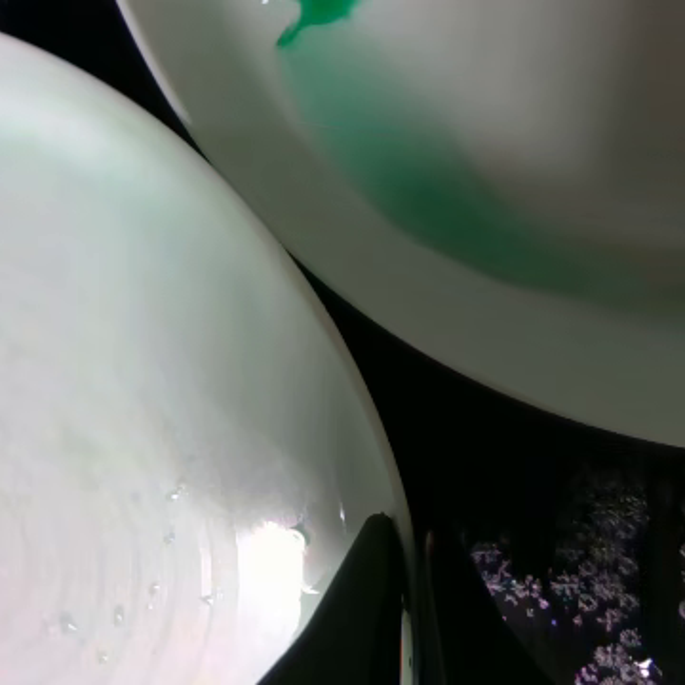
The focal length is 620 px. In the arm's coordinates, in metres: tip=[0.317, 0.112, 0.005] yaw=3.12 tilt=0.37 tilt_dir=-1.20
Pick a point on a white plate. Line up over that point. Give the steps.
White plate: at (84, 411)
Where the gripper would land: (407, 535)
Error right in the image ≈ -0.059 m
Error up in the image ≈ 0.020 m
Image right, in the arm's axes = (cos(yaw), sin(yaw)) = (cos(3.12), sin(3.12)) = (-1.000, 0.022)
Image up, in the arm's axes = (-sin(yaw), cos(yaw)) = (-0.022, -1.000)
Move = error right * image right + error up * image up = -0.059 * (-1.000, 0.022) + 0.020 * (-0.022, -1.000) = (0.059, -0.021) m
Target = tip + move = (0.317, 0.112) + (0.059, -0.021) = (0.376, 0.091) m
Distance to move = sqrt(0.059^2 + (-0.021)^2) = 0.063 m
Lined up before the move (within 0.02 m)? 0.063 >= 0.02, so no
